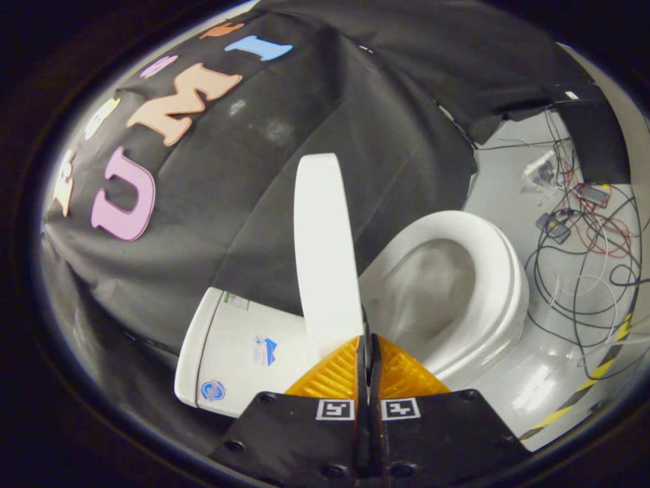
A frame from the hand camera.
Measured from the camera, the farther of the pale floor @ <508, 183> and the point at <235, 355> is the pale floor @ <508, 183>.
In the comparison between the point at <527, 320> and the point at <451, 138>, the closer to the camera is the point at <527, 320>.
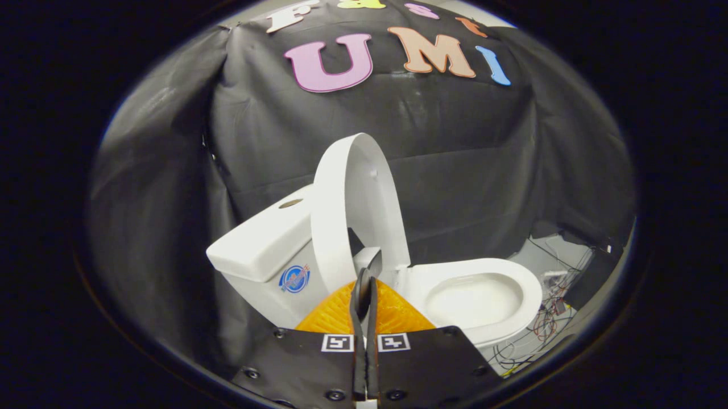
Measured from the camera, the farther of the blue round sticker @ <294, 279> and the open bowl @ <475, 298> is the open bowl.
In the comparison between the point at <494, 114> and the point at <504, 318>, the closer to the camera is the point at <504, 318>.
